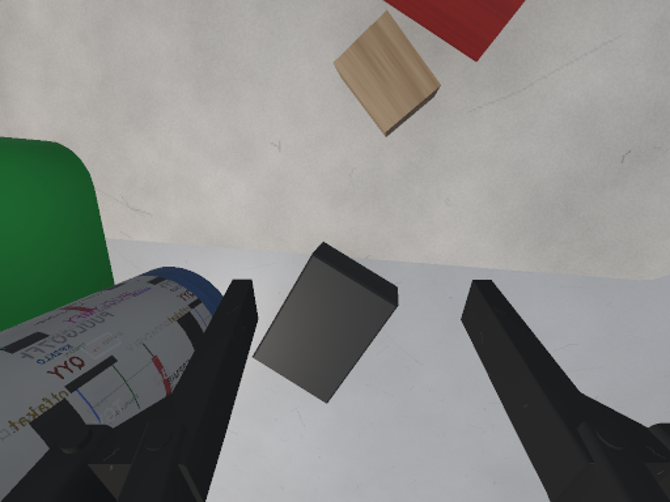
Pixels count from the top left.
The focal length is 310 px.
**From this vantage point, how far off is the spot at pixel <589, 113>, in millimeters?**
About 113 mm

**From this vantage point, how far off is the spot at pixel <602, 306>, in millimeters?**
About 130 mm

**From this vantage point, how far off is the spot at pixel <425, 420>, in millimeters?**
About 157 mm

